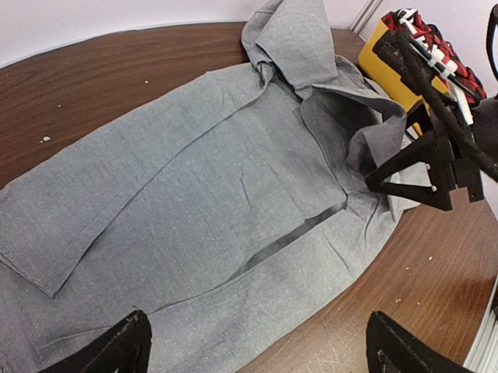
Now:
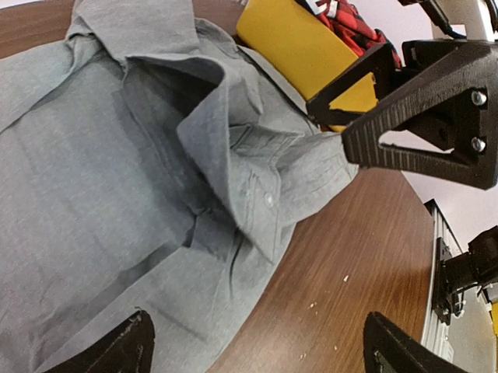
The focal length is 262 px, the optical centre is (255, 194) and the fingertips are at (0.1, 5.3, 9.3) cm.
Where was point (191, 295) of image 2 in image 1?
[346, 238]
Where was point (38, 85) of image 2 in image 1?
[243, 94]
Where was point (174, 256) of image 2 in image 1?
[339, 213]
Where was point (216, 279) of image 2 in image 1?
[360, 231]
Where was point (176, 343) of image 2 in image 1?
[334, 265]
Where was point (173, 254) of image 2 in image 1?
[339, 212]
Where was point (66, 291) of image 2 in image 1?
[276, 224]
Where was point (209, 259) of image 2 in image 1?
[357, 219]
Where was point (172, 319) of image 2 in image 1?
[334, 250]
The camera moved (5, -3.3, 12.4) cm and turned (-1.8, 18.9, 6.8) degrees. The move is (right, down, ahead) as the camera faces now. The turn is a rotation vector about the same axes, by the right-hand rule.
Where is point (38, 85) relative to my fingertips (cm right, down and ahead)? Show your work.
Match in image 1: (243, 94)
Lens distortion: too large to triangulate
Depth by eye ≈ 14.8 cm
Right of the camera ≈ -17.5 cm
Down from the camera ≈ -8.8 cm
Offset = (right, down, depth) − fingertips = (-17.5, -8.8, 14.8) − (0.1, 5.3, 9.3) = (-17.6, -14.1, 5.5) cm
Would the fingertips close on that exact spot? no
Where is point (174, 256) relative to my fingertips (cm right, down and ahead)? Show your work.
Match in image 1: (339, 213)
Lens distortion: too large to triangulate
Depth by eye ≈ 15.8 cm
Right of the camera ≈ -5.1 cm
Down from the camera ≈ 3.9 cm
Offset = (right, down, depth) − fingertips = (-5.1, 3.9, 15.8) − (0.1, 5.3, 9.3) = (-5.2, -1.4, 6.5) cm
Would the fingertips close on that exact spot? no
